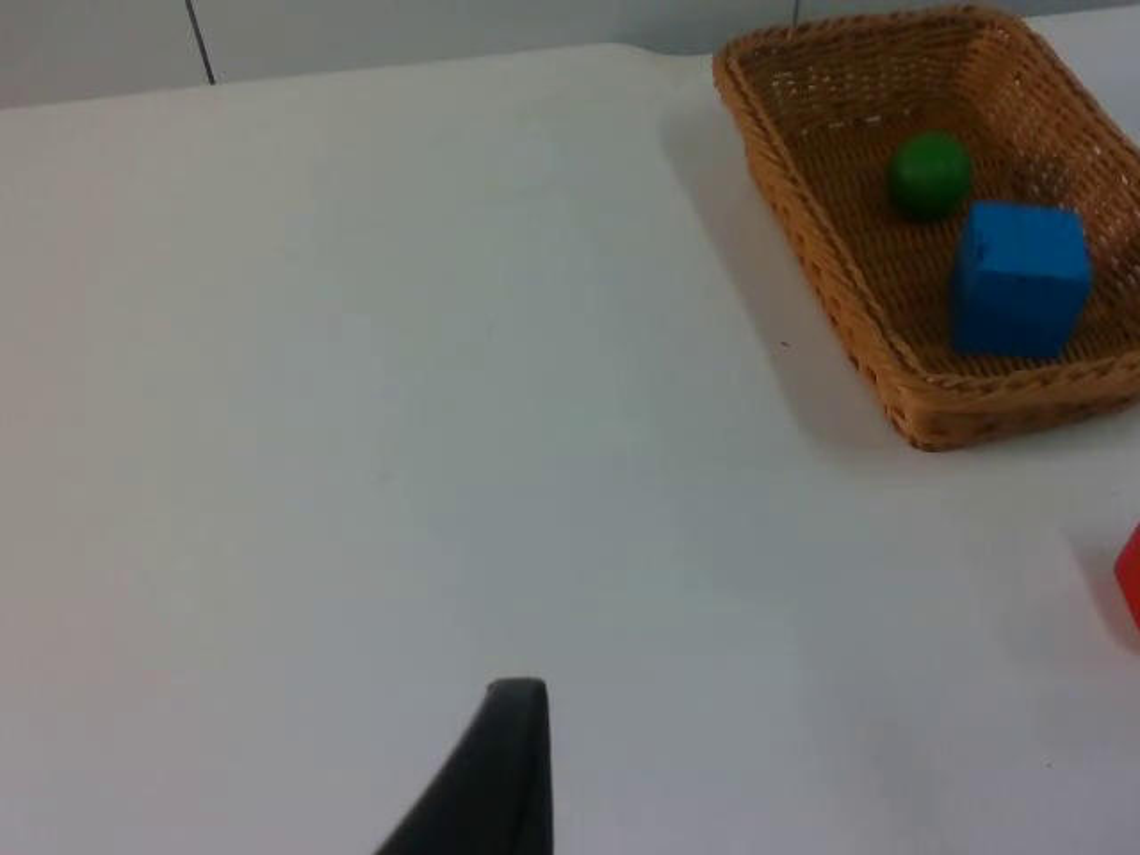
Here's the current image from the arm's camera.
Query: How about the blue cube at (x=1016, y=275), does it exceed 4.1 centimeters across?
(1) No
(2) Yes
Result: (2)
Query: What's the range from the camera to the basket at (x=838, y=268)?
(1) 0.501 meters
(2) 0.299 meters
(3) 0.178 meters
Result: (1)
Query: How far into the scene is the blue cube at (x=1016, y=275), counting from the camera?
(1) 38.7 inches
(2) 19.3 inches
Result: (2)
